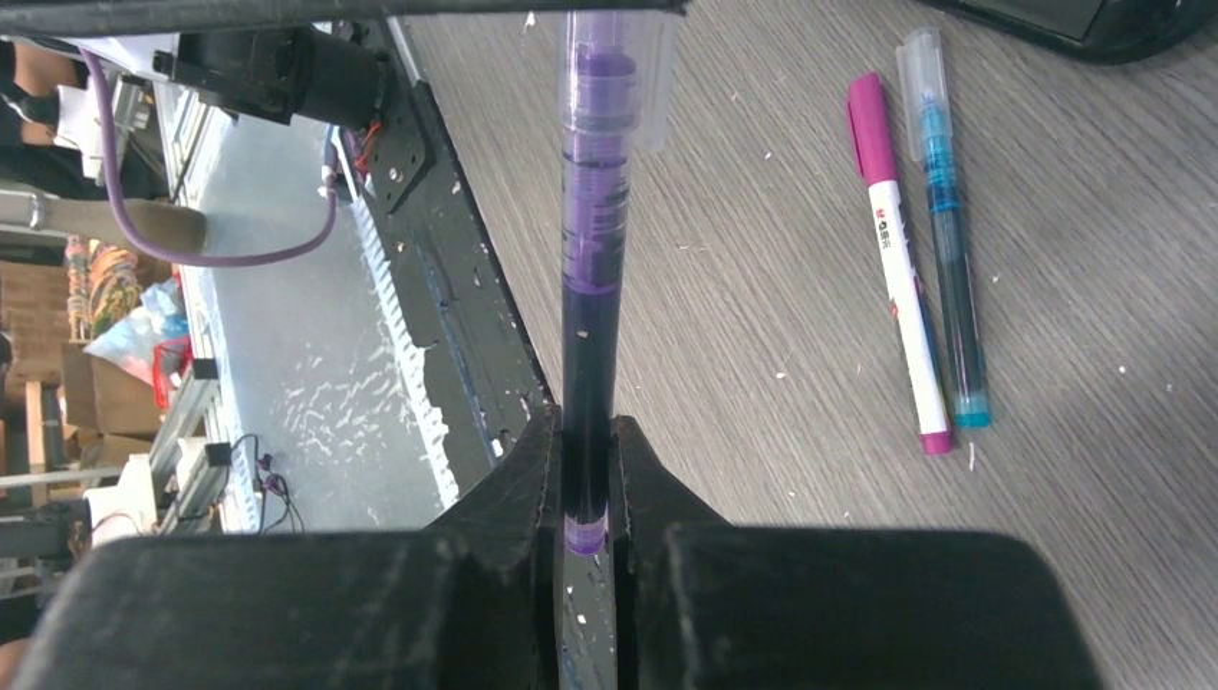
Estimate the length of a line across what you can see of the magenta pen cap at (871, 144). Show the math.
Actual size ≈ 4.0 cm
Opposite edges: (860, 78), (878, 181)
Apparent size = √((878 − 860)² + (181 − 78)²) = 105 px
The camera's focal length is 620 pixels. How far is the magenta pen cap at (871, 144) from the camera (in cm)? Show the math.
Distance from the camera = focal length × actual size ÷ apparent size = 620 × 4.0 ÷ 105 = 23.6 cm
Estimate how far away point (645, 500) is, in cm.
9.1
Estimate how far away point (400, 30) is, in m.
0.474
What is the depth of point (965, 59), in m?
0.216
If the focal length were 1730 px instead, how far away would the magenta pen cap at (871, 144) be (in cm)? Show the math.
Distance from the camera = focal length × actual size ÷ apparent size = 1730 × 4.0 ÷ 105 = 65.9 cm
